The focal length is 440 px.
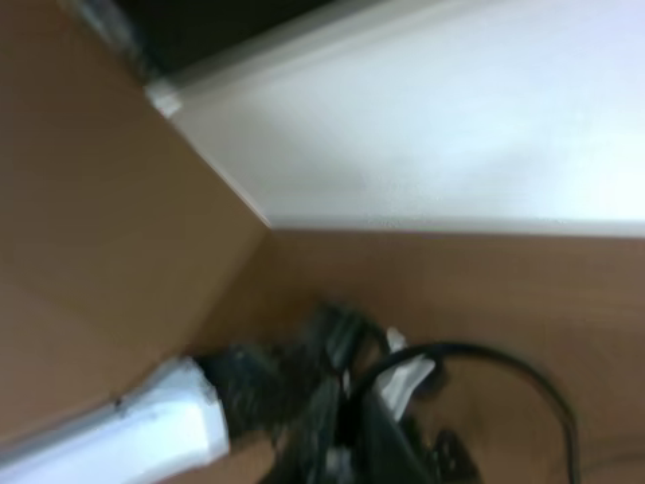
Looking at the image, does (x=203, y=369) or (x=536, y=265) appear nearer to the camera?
(x=203, y=369)

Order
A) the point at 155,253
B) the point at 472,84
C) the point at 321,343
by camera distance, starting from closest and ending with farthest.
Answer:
1. the point at 321,343
2. the point at 472,84
3. the point at 155,253

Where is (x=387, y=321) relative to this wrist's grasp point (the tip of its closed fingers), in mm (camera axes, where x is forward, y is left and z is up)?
(606, -100, -95)

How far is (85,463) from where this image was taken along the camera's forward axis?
0.290 metres

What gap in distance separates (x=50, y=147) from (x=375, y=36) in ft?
2.070

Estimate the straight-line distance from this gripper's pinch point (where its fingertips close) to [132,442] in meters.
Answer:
0.267

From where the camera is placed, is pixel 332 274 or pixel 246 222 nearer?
pixel 332 274

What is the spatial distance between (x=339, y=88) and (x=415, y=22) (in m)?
0.167

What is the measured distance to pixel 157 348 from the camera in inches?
38.09

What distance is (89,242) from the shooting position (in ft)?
2.857

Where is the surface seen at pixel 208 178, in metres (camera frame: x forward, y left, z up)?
(1.022, 0.258, 0.147)

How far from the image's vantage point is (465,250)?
2.306 feet

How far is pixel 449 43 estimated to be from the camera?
0.486 meters

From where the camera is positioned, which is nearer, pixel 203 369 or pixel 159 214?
pixel 203 369

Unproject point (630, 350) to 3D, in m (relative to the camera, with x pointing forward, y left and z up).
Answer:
(0.469, -0.351, -0.123)

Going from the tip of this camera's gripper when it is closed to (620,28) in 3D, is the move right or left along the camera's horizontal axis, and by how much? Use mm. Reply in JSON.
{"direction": "right", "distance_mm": 271}

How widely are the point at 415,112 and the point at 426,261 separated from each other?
0.262m

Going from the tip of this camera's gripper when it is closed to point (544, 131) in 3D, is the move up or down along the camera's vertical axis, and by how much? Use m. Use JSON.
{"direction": "up", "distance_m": 0.170}

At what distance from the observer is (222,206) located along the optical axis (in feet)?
3.433

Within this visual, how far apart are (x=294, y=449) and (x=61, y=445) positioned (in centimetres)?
30.2

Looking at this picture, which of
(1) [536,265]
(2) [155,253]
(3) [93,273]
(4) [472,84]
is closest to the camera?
(4) [472,84]

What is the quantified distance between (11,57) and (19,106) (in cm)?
8.2

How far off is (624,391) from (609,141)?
0.281 meters

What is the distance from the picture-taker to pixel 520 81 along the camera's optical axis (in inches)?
18.76

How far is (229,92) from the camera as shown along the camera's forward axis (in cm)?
76.7

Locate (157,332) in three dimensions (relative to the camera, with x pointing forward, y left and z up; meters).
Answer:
(0.968, 0.353, -0.196)

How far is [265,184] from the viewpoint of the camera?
97.5 cm
